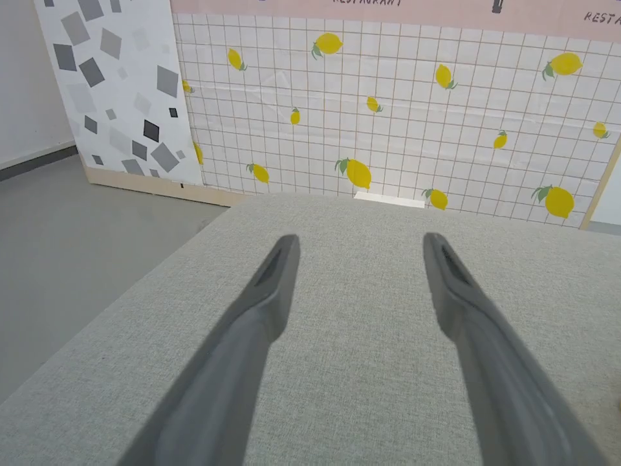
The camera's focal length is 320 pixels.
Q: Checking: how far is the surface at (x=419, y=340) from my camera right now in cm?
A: 24.2
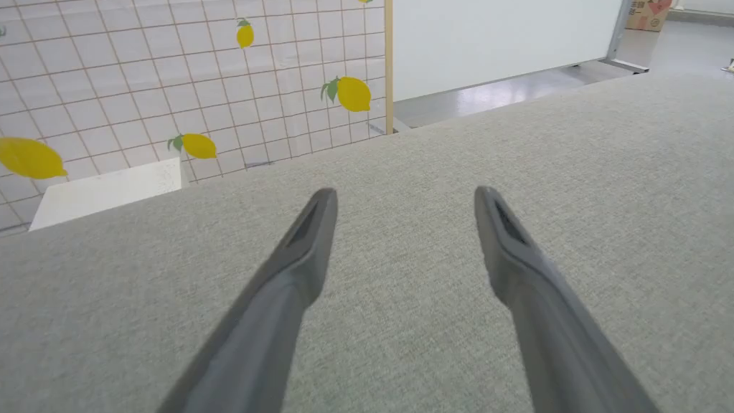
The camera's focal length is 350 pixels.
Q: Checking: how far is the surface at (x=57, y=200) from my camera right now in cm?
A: 60.7
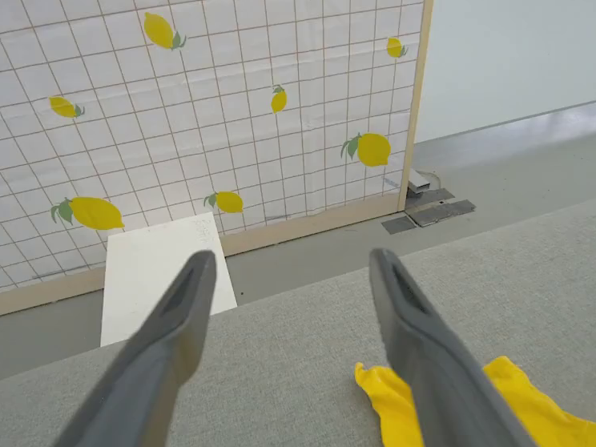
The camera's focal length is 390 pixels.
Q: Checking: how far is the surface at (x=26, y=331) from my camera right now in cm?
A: 77.6
